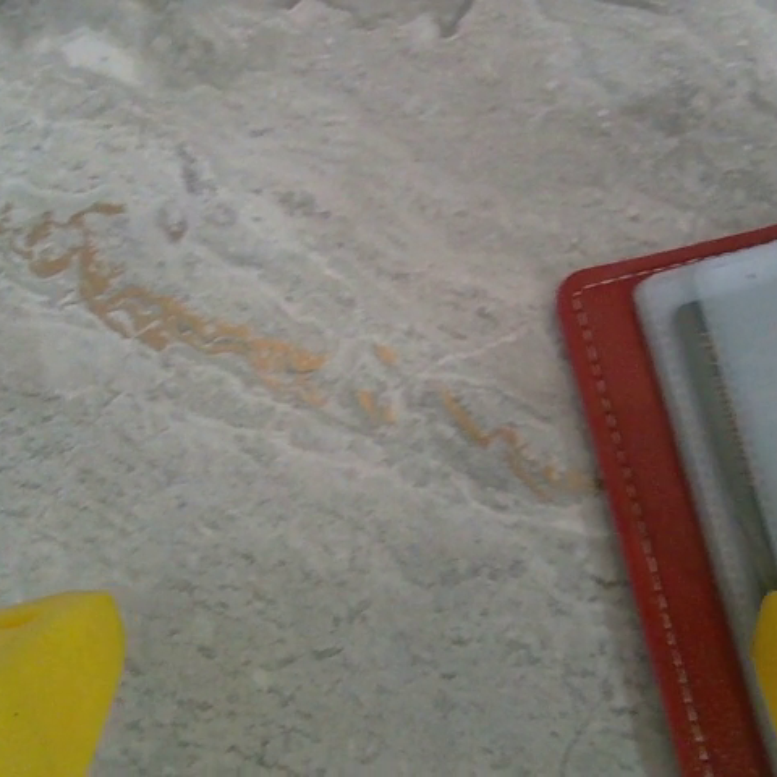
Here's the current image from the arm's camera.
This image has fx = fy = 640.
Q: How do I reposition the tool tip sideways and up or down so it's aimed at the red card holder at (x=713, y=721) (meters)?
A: right: 0.045 and down: 0.021
